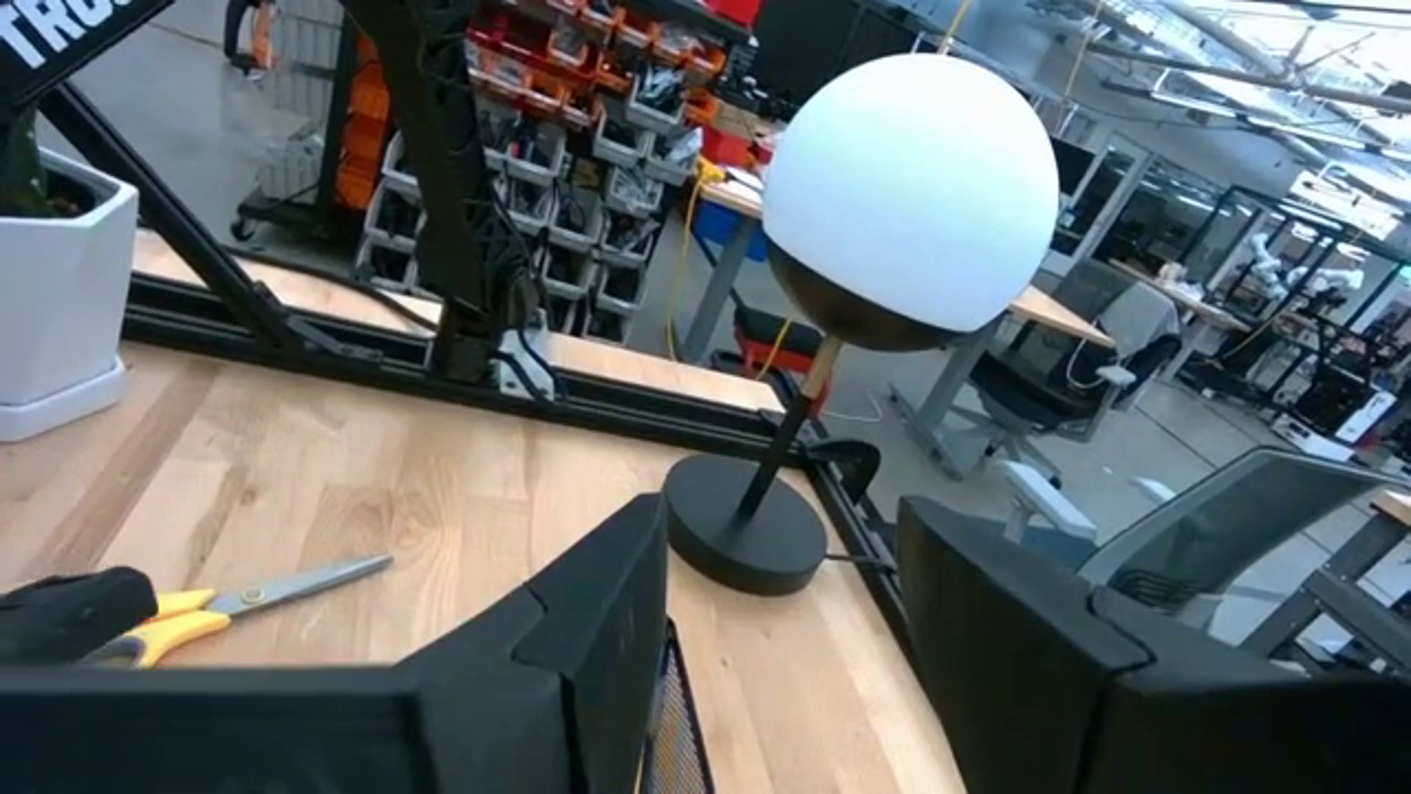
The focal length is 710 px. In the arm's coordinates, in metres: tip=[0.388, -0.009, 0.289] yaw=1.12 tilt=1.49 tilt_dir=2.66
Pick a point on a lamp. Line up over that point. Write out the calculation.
Lamp: pixel (913, 168)
Spot straight below the gripper: below the image
Offset right in the image ≈ 0.103 m
Offset up in the image ≈ 0.358 m
Image right, in the arm's axes = (cos(yaw), sin(yaw)) = (cos(1.12), sin(1.12)) = (0.436, 0.900)
Image up, in the arm's axes = (-sin(yaw), cos(yaw)) = (-0.900, 0.436)
Move = offset right · image right + offset up · image up = 0.103 · (0.436, 0.900) + 0.358 · (-0.900, 0.436) = (-0.277, 0.249) m
Goal = tip + move = (0.388, -0.009) + (-0.277, 0.249) = (0.111, 0.240) m
Distance to move = √((-0.277)² + 0.249²) = 0.372 m
Lined up already (within 0.02 m)? 0.372 ≥ 0.02, so no
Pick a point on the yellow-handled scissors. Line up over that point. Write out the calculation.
Yellow-handled scissors: pixel (192, 616)
Spot straight below the gripper: below the image
Offset right in the image ≈ -0.193 m
Offset up in the image ≈ 0.190 m
Image right, in the arm's axes = (cos(yaw), sin(yaw)) = (cos(1.12), sin(1.12)) = (0.436, 0.900)
Image up, in the arm's axes = (-sin(yaw), cos(yaw)) = (-0.900, 0.436)
Move = offset right · image right + offset up · image up = -0.193 · (0.436, 0.900) + 0.190 · (-0.900, 0.436) = (-0.255, -0.091) m
Goal = tip + move = (0.388, -0.009) + (-0.255, -0.091) = (0.133, -0.100) m
Distance to move = √((-0.255)² + (-0.091)²) = 0.271 m
Lined up already (within 0.02 m)? 0.271 ≥ 0.02, so no
